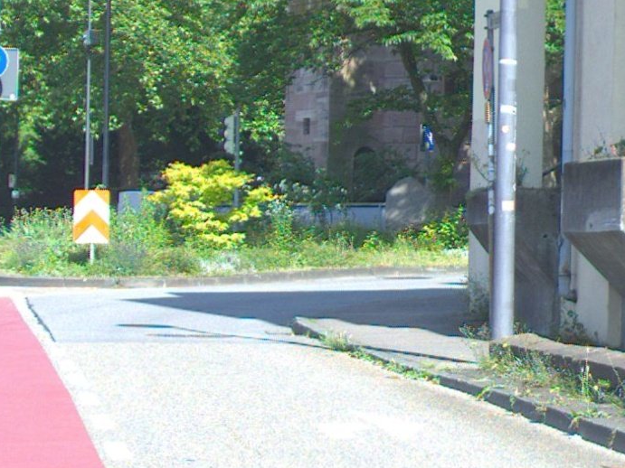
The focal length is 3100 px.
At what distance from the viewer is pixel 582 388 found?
71.3 feet

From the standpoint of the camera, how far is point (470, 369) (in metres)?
24.7

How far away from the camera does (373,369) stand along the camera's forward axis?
25955mm

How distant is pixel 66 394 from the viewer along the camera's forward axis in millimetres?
21982

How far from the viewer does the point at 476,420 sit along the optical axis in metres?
20.2

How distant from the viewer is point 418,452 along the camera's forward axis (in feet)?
59.0

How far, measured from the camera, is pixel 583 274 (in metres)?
29.3

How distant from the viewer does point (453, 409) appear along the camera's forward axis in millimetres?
20994

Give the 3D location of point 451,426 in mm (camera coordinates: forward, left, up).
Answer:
(19755, -890, -1226)

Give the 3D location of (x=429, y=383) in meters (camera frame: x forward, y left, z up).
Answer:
(24.07, -0.91, -1.16)

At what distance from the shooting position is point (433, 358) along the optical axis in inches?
1039
